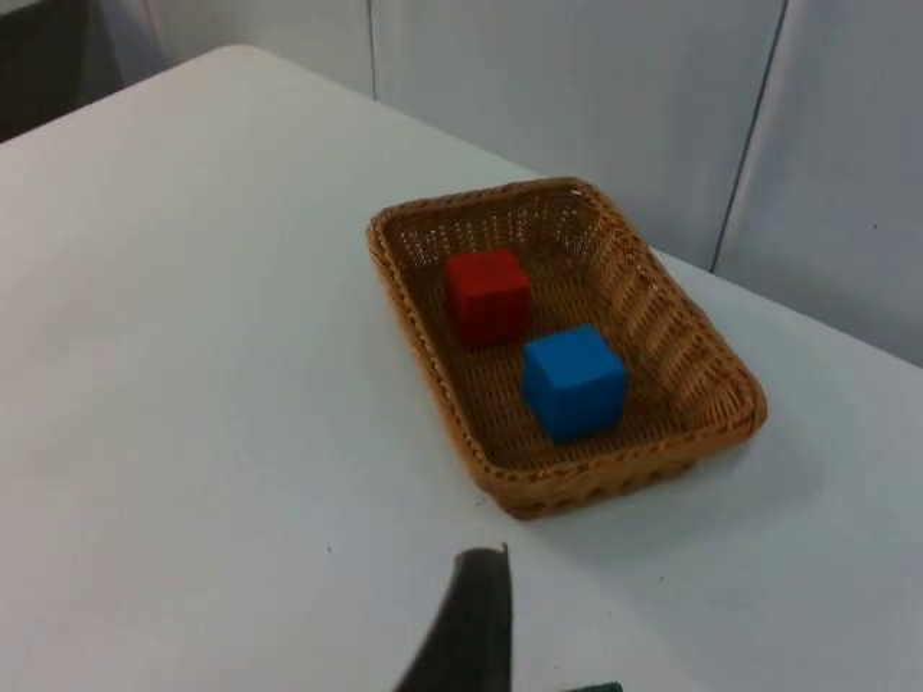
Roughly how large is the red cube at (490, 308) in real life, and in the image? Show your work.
Actual size ≈ 6.5 cm
Opposite edges: (482, 253), (495, 341)
Size in the image = √((495 - 482)² + (341 - 253)²) = 89 px
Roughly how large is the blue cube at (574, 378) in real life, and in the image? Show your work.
Actual size ≈ 6.9 cm
Opposite edges: (559, 333), (592, 432)
Size in the image = √((592 - 559)² + (432 - 333)²) = 104 px
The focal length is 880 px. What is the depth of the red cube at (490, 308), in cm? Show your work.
Distance = focal length · actual size / size in the image = 880 · 6.5 / 89 = 64.3 cm
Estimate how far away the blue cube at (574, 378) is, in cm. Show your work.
Distance = focal length · actual size / size in the image = 880 · 6.9 / 104 = 58.4 cm
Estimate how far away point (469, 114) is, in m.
0.853
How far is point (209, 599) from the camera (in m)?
0.515
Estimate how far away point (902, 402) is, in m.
0.632
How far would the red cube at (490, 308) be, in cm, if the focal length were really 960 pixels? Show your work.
Distance = focal length · actual size / size in the image = 960 · 6.5 / 89 = 70.1 cm
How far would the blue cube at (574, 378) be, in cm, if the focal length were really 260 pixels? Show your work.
Distance = focal length · actual size / size in the image = 260 · 6.9 / 104 = 17.2 cm
